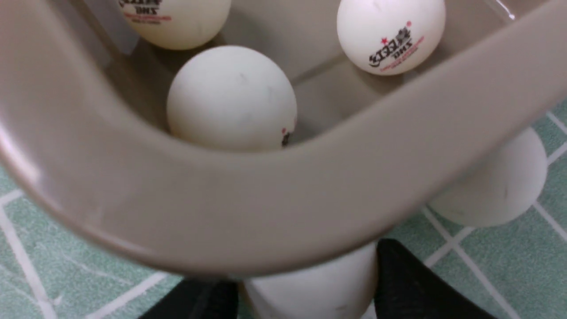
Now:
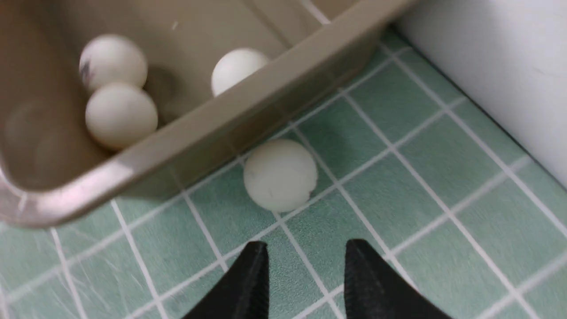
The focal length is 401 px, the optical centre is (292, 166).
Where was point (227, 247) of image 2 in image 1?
hidden
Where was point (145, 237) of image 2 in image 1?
hidden
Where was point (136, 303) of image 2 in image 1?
out of view
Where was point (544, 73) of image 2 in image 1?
out of view
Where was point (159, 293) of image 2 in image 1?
out of view
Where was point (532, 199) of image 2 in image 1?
out of view
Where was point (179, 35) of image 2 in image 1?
out of view
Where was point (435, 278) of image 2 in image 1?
out of view
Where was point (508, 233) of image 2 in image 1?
out of view
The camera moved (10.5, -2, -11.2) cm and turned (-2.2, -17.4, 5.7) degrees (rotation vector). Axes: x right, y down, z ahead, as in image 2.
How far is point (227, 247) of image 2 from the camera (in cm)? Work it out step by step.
In image 1: hidden, so can't triangulate
Depth by eye: about 23.6 cm
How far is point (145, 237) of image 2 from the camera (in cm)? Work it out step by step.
In image 1: hidden, so can't triangulate
Depth by eye: about 24.7 cm
